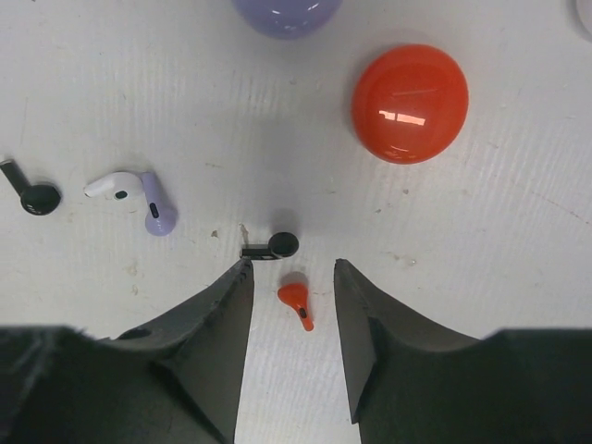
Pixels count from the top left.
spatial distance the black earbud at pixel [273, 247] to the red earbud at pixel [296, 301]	0.032 meters
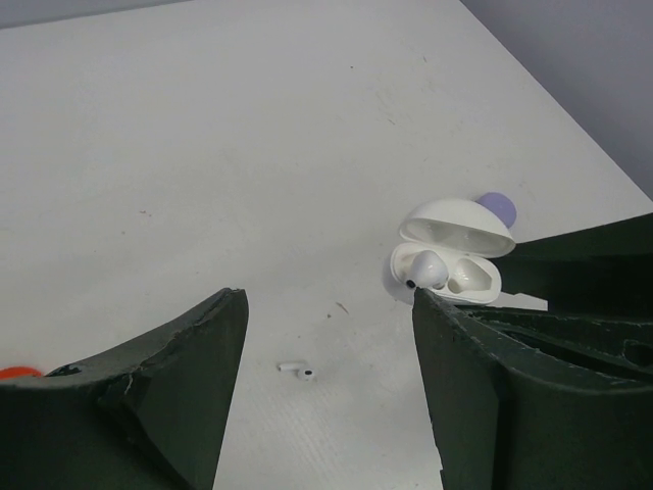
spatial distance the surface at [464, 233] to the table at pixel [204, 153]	0.351 meters
